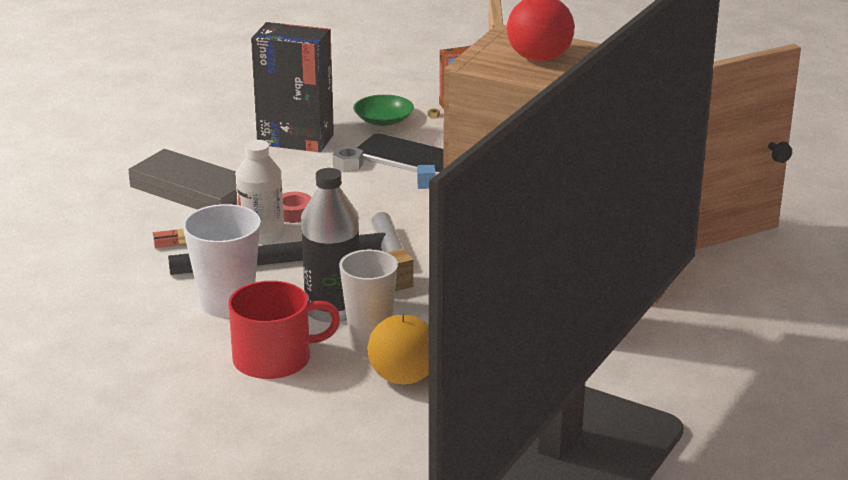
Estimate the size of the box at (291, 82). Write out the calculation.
True size: about 17.9 cm
Opposite edges: (290, 24), (294, 149)
Size in the image = sqrt((294 - 290)^2 + (149 - 24)^2) = 125 px
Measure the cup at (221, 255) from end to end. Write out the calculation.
True size: about 13.5 cm
Opposite edges: (221, 204), (221, 316)
Size in the image = 316 - 204 = 112 px
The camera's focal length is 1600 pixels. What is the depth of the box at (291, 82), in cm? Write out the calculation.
Distance = focal length * true size / size in the image = 1600 * 17.9 / 125 = 229.1 cm
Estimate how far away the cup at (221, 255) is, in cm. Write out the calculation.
Distance = focal length * true size / size in the image = 1600 * 13.5 / 112 = 192.9 cm
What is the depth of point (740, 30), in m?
2.697
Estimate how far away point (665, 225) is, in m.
1.740
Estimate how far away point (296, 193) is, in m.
2.154
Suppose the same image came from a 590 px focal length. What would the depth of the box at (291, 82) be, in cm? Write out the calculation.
Distance = focal length * true size / size in the image = 590 * 17.9 / 125 = 84.5 cm
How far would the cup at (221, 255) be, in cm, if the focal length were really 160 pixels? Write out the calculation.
Distance = focal length * true size / size in the image = 160 * 13.5 / 112 = 19.3 cm
